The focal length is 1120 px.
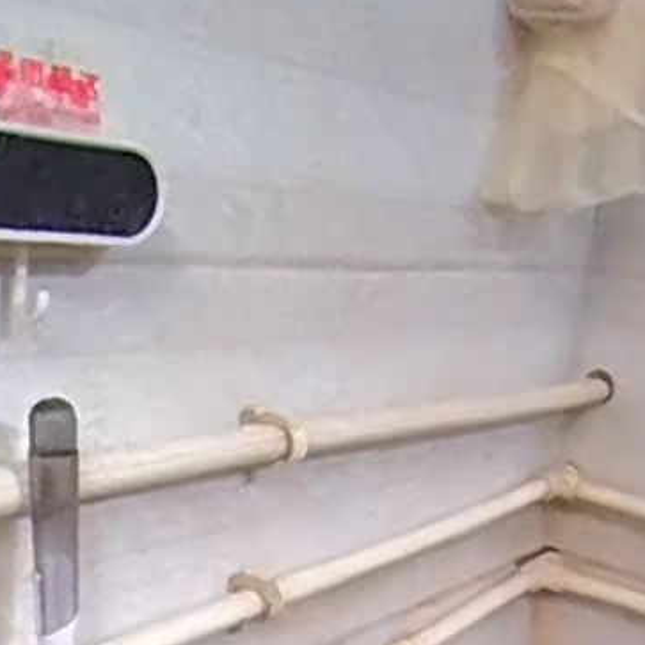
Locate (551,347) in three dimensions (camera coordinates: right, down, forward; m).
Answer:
(0.229, 0.024, 1.112)

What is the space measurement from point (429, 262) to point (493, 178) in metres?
0.102

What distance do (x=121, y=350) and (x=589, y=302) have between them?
58.6 centimetres

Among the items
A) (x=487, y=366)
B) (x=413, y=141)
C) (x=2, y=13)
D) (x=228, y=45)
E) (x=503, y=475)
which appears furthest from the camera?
(x=503, y=475)

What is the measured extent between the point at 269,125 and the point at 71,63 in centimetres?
15.4

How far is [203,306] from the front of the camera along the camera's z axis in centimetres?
68.2

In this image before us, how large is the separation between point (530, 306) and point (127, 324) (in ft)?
1.711

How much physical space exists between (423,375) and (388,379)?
70mm

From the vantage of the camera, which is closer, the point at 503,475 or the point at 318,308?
the point at 318,308

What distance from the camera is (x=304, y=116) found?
743 mm

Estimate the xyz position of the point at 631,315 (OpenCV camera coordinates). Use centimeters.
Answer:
(30.4, -0.8, 108.8)

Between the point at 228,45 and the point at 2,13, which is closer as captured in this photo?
the point at 2,13

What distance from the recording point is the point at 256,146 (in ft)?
2.328

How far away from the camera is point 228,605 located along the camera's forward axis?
28.68 inches

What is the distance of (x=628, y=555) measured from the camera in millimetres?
1110

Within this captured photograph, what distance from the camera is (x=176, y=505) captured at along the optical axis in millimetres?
719

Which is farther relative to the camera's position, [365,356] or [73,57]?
[365,356]

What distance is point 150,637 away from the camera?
677mm

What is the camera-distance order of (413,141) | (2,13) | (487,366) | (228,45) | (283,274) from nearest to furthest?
(2,13), (228,45), (283,274), (413,141), (487,366)

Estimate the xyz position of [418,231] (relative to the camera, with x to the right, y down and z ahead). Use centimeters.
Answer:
(7.5, -7.0, 87.9)

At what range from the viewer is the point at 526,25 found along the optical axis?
876 millimetres

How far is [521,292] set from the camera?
41.10 inches

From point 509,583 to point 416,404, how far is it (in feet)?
0.919
